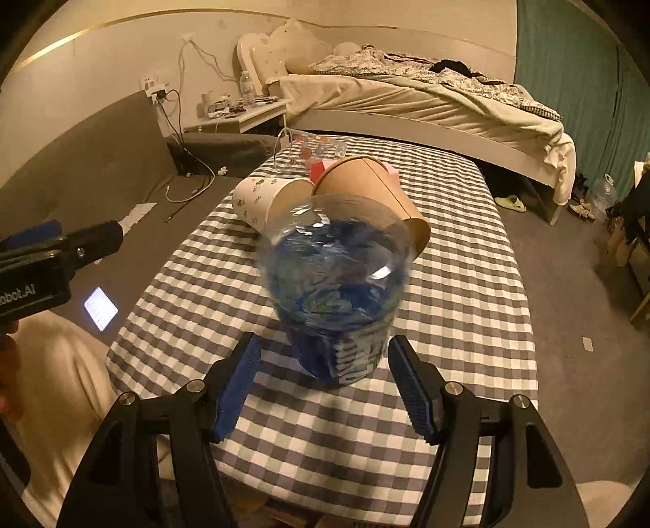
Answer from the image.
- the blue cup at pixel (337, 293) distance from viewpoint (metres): 0.095
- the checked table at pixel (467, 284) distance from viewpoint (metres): 0.217
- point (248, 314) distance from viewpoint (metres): 0.206
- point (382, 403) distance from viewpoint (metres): 0.153
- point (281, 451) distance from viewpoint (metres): 0.131
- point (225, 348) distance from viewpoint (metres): 0.184
